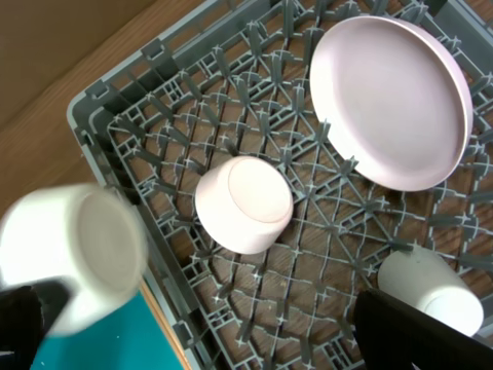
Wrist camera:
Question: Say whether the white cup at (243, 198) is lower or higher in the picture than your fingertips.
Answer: higher

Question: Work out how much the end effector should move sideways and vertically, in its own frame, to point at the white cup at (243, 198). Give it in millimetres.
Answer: right 48 and down 96

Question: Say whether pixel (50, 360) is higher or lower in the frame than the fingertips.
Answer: lower

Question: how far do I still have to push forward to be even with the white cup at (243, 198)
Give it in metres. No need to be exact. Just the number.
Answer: 0.25

